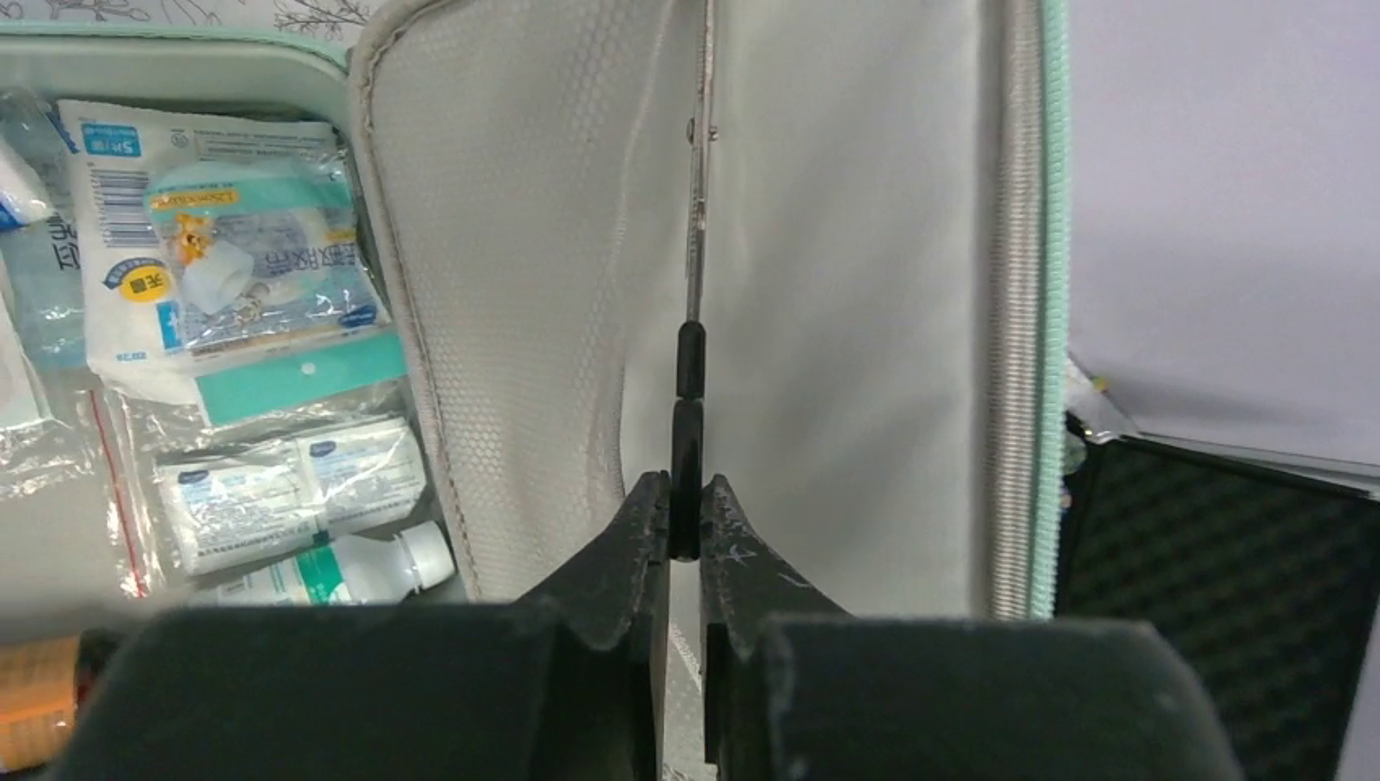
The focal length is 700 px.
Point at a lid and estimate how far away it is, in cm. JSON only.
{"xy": [423, 541], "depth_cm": 32.1}
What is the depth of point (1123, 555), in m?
0.61
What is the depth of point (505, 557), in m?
0.25
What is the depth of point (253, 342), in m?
0.27
